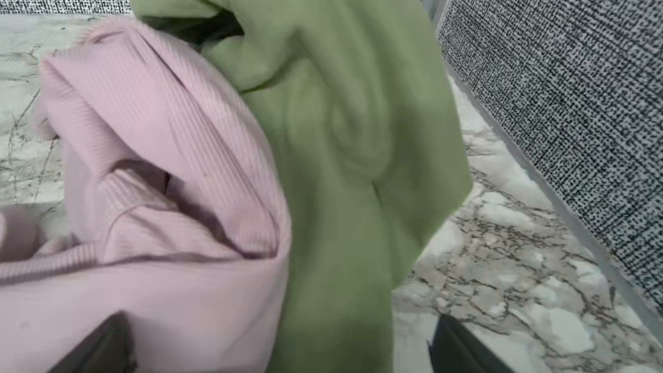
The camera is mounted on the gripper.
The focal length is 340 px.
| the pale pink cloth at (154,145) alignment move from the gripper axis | 0.039 m left and 0.039 m up |
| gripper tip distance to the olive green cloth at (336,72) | 0.076 m |
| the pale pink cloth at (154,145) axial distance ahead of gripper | 0.033 m |
